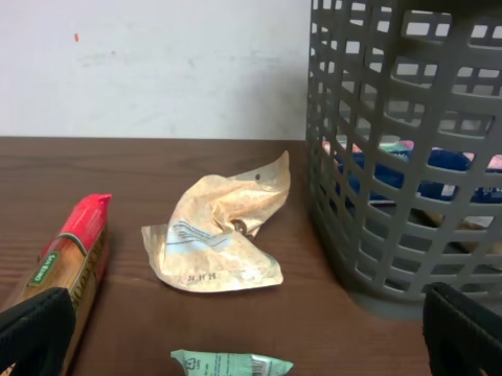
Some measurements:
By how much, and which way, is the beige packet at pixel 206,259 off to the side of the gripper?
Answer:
2.3 cm left
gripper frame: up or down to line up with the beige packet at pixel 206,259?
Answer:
down
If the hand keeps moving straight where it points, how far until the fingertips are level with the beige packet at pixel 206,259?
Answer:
17.1 cm
